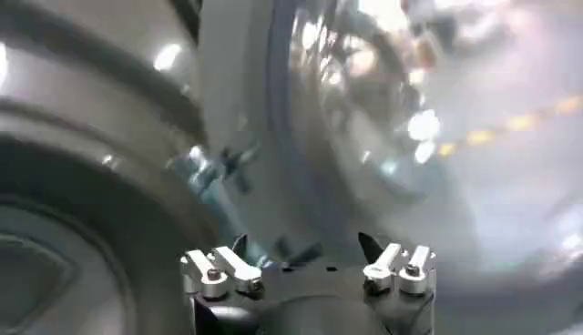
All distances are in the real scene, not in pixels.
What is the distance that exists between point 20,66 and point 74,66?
3.2 cm

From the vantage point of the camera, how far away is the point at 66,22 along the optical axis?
0.217 meters

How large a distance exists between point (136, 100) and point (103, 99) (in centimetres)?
2.6

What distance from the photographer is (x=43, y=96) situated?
0.212m

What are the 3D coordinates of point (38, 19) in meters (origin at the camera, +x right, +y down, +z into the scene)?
(-0.178, -0.106, 0.210)

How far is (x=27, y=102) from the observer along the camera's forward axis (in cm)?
20.6

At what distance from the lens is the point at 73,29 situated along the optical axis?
22.2cm

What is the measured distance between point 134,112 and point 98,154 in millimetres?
47

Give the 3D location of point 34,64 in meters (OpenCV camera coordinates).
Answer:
(-0.180, -0.075, 0.209)

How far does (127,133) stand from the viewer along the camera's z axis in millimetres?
253

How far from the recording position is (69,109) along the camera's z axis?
8.78 inches

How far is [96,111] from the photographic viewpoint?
0.774 feet

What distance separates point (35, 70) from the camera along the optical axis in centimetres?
20.9

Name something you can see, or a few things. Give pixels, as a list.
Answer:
- hinge (214, 167)
